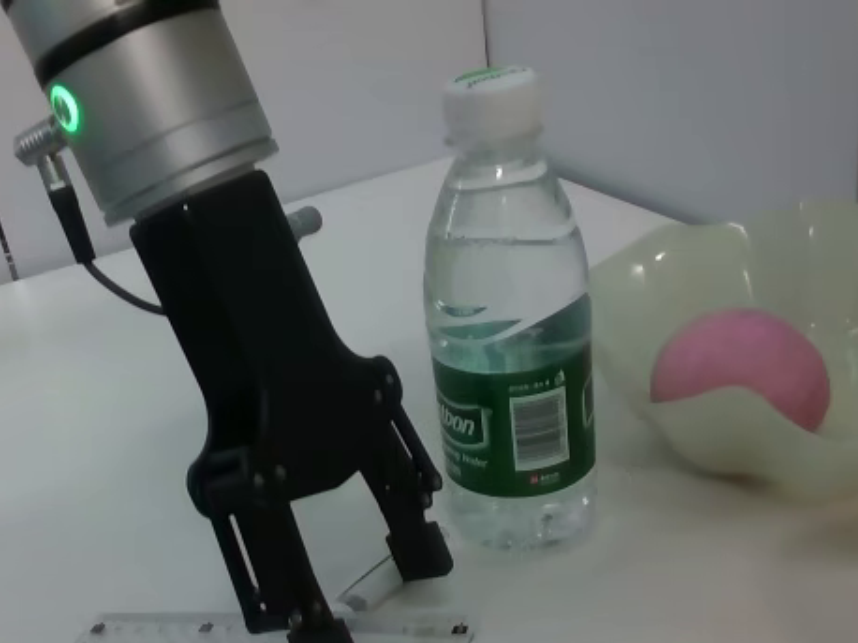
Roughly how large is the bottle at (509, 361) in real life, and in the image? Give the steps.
Real size: about 18.0 cm
Edges: (497, 68), (517, 547)
Size in the image = sqrt((517 - 497)^2 + (547 - 68)^2) = 479 px
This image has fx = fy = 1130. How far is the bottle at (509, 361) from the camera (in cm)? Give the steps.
Distance from the camera = focal length * real size / size in the image = 1130 * 18.0 / 479 = 42.5 cm
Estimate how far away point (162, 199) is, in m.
0.325
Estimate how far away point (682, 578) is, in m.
0.423
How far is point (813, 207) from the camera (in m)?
0.550
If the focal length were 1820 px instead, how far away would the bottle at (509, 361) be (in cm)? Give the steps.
Distance from the camera = focal length * real size / size in the image = 1820 * 18.0 / 479 = 68.4 cm
